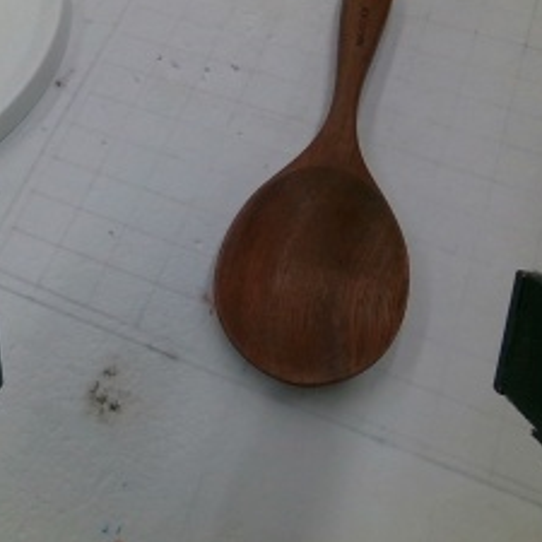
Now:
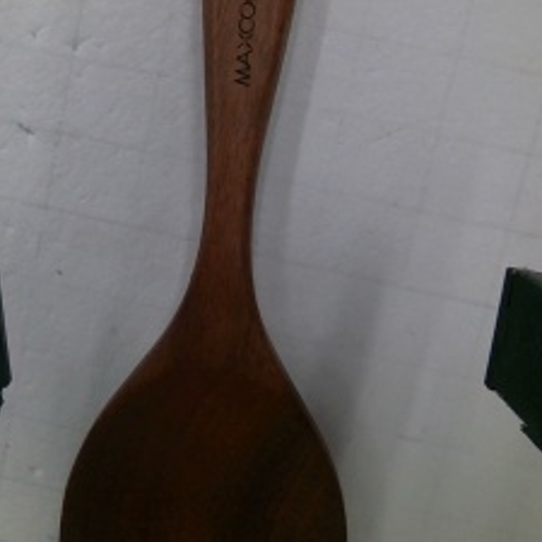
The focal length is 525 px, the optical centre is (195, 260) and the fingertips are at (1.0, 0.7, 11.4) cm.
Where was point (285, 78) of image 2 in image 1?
[378, 55]
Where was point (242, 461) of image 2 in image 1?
[342, 227]
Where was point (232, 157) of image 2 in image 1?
[350, 73]
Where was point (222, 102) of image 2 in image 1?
[348, 50]
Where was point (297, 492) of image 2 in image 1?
[376, 250]
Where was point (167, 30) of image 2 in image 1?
[317, 36]
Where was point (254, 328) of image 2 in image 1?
[356, 153]
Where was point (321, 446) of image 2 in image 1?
[394, 224]
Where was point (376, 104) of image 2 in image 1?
[424, 78]
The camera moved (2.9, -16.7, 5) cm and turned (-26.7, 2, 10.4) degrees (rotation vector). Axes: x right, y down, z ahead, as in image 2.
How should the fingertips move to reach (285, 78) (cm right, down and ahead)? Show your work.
In image 1: (378, 55)
Lens distortion: small
Corrected for the turn = (378, 55) rotated by (26.7, -2, -10.4) degrees = (344, -364)
Disparity in y = -364 - 78 = -442 px
Pixels from centre = -364 - 260 = -624 px
Depth = (focal length * move down - pixels from centre * move ahead) / disparity = (525 * (-16.7) - (-624) * 5) / (-442) = (-8767.5 - (-3120)) / (-442) = -5647.5 / (-442) = 12.8 cm
Right of the camera = (x - centre x) * depth / focal length = (285 - 195) * 12.8 / 525 = 2.2 cm
Down from the camera = (y - centre y) * depth / focal length = (78 - 260) * 12.8 / 525 = -4.4 cm
From the fingertips = (right, down, depth) - fingertips = (2.2, -4.4, 12.8) - (1.0, 0.7, 11.4) = (1.2, -5.1, 1.4) cm
Between the fingers? no
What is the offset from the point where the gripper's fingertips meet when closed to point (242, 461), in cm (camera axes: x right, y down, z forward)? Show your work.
In image 1: (342, 227)
Lens distortion: small
Corrected for the turn = (342, 227) rotated by (26.7, -2, -10.4) degrees = (311, -75)
Disparity in y = -75 - 461 = -536 px
Pixels from centre = -75 - 260 = -335 px
Depth = (focal length * move down - pixels from centre * move ahead) / disparity = (525 * (-16.7) - (-335) * 5) / (-536) = (-8767.5 - (-1675)) / (-536) = -7092.5 / (-536) = 13.2 cm
Right of the camera = (x - centre x) * depth / focal length = (242 - 195) * 13.2 / 525 = 1.2 cm
Down from the camera = (y - centre y) * depth / focal length = (461 - 260) * 13.2 / 525 = 5.1 cm
From the fingertips = (right, down, depth) - fingertips = (1.2, 5.1, 13.2) - (1.0, 0.7, 11.4) = (0.2, 4.4, 1.8) cm
Between the fingers? no
